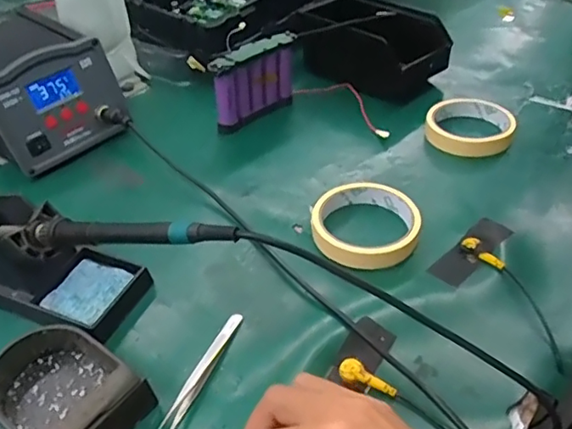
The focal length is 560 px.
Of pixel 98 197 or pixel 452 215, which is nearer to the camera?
pixel 452 215

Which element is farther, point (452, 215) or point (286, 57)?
point (286, 57)

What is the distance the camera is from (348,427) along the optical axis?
29.0cm

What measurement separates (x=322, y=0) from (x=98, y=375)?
1.844 feet

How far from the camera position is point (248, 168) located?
573 mm

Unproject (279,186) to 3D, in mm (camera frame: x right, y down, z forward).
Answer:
(-6, -27, 534)

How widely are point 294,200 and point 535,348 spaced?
0.238m

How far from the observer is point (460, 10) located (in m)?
0.869

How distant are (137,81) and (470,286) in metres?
0.495

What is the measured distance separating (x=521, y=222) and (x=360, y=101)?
25.0cm

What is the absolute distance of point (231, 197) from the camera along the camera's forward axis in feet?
1.732

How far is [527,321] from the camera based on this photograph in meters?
0.396

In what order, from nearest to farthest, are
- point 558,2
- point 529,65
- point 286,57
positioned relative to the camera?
point 286,57
point 529,65
point 558,2

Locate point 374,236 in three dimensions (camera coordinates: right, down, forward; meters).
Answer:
(0.077, 0.019, 0.482)

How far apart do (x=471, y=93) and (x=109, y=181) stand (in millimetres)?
436

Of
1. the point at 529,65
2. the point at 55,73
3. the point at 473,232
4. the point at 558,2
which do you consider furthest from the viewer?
the point at 558,2

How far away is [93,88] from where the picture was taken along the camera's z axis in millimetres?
588

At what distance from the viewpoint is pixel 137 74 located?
713mm

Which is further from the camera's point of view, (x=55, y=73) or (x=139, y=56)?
(x=139, y=56)

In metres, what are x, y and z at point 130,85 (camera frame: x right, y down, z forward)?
(-0.198, -0.165, 0.709)

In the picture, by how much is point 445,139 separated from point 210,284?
28.6cm

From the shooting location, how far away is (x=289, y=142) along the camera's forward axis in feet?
2.029

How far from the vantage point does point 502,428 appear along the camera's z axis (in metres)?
0.341
